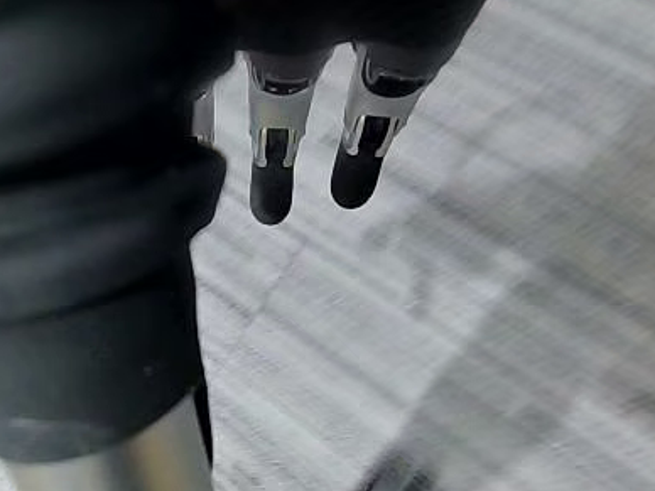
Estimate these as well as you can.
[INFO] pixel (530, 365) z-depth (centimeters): 52.6
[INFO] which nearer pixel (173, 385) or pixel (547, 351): pixel (173, 385)
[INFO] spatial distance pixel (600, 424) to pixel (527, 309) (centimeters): 12.2
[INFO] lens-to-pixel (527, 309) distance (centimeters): 53.5
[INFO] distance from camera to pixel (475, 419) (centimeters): 52.2
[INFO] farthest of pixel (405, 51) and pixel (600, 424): pixel (600, 424)
